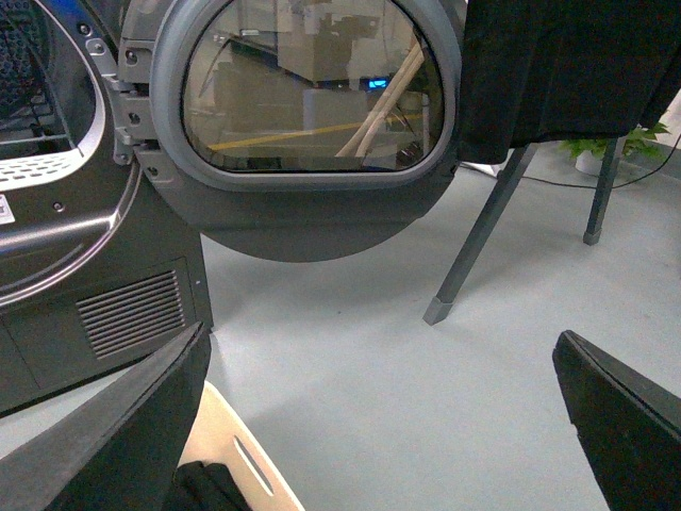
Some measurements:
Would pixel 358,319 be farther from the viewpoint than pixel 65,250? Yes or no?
yes
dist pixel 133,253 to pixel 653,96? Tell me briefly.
About 955 millimetres.
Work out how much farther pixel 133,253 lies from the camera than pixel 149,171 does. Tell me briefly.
107 millimetres more distance.
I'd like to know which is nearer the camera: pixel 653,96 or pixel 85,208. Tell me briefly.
That would be pixel 85,208.
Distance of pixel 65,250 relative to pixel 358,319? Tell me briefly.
They're about 566 millimetres apart.
